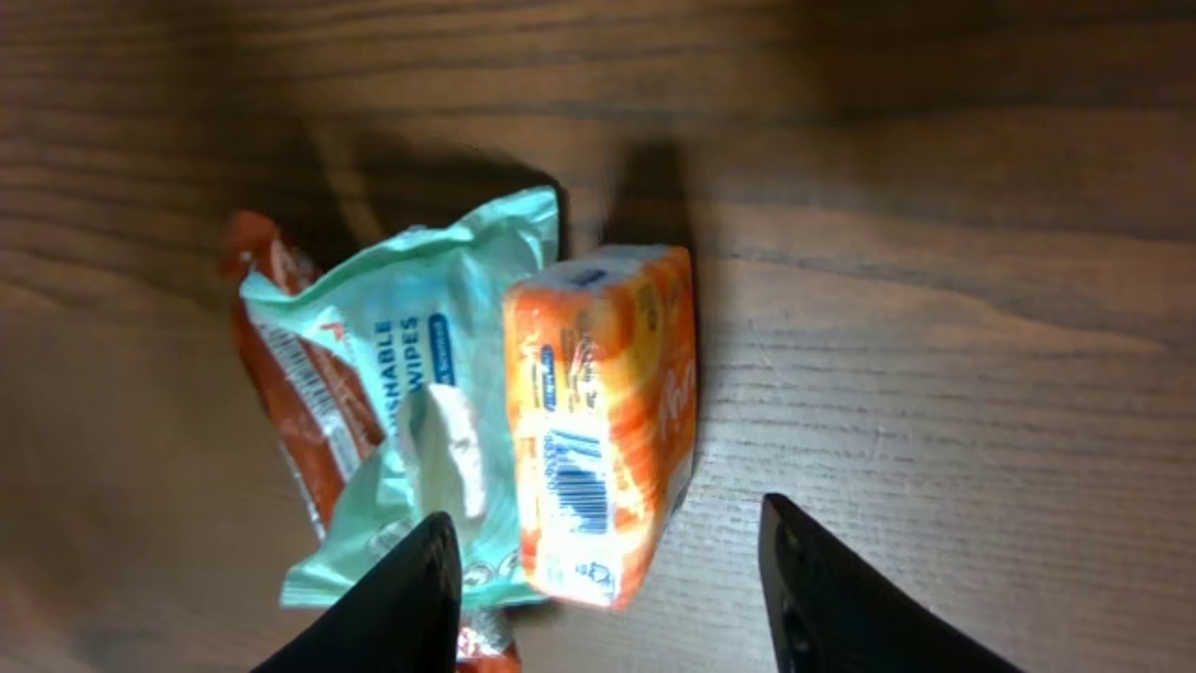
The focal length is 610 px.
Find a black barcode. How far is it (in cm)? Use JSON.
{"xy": [574, 468], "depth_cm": 12.2}
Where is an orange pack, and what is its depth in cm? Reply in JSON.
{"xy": [600, 316], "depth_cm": 11.5}
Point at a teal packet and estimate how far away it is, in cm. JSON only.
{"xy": [400, 309], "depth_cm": 14.6}
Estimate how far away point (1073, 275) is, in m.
0.129
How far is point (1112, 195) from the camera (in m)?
0.122
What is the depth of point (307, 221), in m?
0.197
